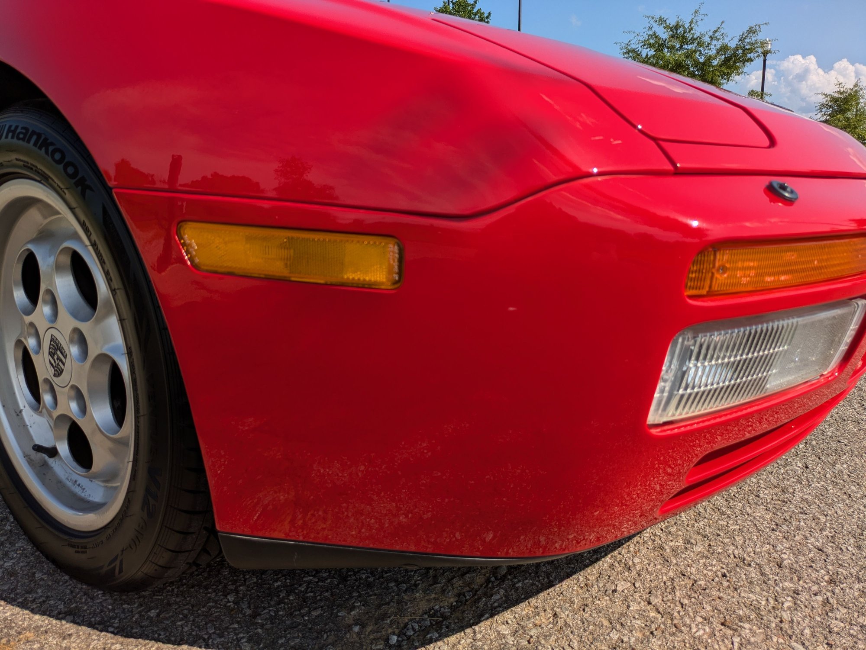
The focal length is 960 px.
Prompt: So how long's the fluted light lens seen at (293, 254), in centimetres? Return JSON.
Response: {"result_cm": 20.1}

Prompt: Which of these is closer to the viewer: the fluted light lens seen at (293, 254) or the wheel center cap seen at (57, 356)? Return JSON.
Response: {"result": "fluted light lens"}

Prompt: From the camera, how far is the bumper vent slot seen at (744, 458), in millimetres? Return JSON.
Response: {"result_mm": 1050}

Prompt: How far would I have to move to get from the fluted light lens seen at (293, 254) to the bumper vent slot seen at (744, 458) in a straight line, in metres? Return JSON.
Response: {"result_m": 0.541}

